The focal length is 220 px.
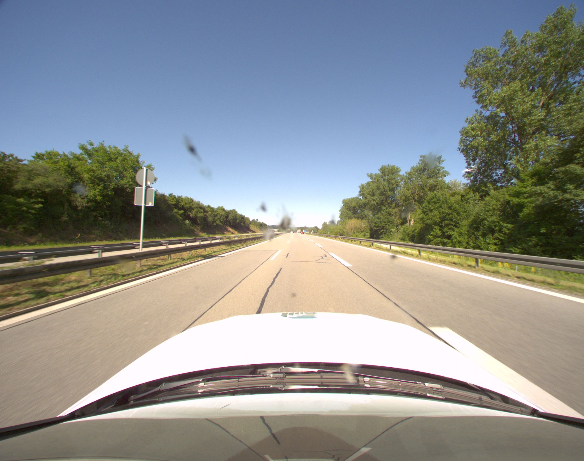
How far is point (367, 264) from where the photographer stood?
976cm

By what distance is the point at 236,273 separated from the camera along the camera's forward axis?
793cm

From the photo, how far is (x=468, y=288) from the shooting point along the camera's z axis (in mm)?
5606

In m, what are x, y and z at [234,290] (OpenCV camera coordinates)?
(-1.60, 1.58, 5.74)

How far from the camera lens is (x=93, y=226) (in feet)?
92.8

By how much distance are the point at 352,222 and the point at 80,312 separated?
6820 centimetres

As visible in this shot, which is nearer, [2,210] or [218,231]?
[2,210]

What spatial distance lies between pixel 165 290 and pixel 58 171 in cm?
3216

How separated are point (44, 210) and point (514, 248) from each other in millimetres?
49100

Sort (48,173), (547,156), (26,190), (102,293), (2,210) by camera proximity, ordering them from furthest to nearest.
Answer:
(48,173), (26,190), (2,210), (547,156), (102,293)

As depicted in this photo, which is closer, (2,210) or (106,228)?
(2,210)

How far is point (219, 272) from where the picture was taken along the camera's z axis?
328 inches

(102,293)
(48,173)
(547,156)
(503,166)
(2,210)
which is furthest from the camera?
(503,166)

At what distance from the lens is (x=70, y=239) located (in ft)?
77.9

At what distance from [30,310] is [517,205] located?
37424mm

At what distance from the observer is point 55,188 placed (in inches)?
901

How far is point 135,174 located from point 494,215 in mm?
35030

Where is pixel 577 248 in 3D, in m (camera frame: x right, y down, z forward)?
(22.60, 1.54, 17.56)

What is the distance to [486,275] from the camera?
7.19 meters

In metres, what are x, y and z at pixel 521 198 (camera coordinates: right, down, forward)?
(22.13, -2.98, 21.45)

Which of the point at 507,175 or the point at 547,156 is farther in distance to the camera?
the point at 507,175

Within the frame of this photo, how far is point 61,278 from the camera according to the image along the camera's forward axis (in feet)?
19.6

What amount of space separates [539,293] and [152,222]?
45834 millimetres
